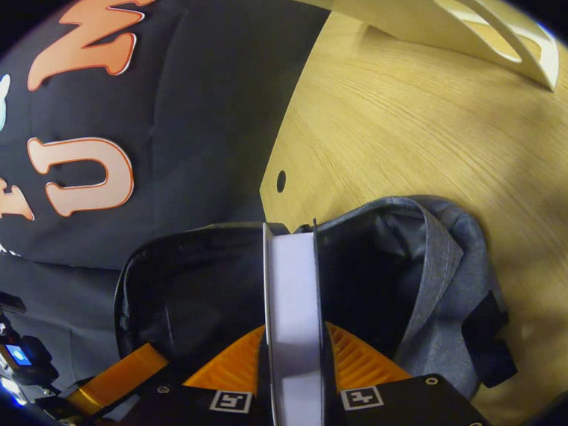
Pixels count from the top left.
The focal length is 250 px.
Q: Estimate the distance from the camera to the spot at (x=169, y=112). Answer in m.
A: 0.477 meters
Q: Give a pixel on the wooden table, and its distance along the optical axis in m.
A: (x=480, y=141), 0.145 meters
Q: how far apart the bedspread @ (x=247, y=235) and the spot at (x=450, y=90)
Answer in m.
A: bedspread not found
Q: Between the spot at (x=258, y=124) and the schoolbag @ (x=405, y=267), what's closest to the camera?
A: the schoolbag @ (x=405, y=267)
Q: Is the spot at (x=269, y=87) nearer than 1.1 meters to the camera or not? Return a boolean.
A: true
